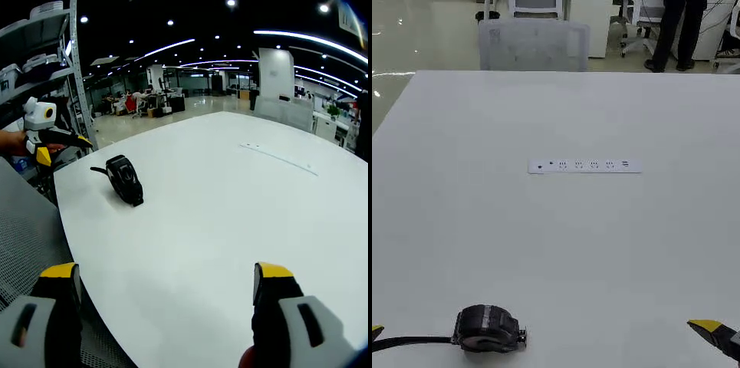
> what depth is the surface at (106, 191) at
35.9 cm
> What's the camera depth reading for the surface at (220, 231)?
25.2 cm
> What distance is the tape measure at (124, 178) from the camera at?
29.7 cm
> How far is it from the tape measure at (124, 178) over to the surface at (271, 233)?
28.5 cm
> How far does the surface at (271, 233) lie from the point of view of this shot?
23.7 cm
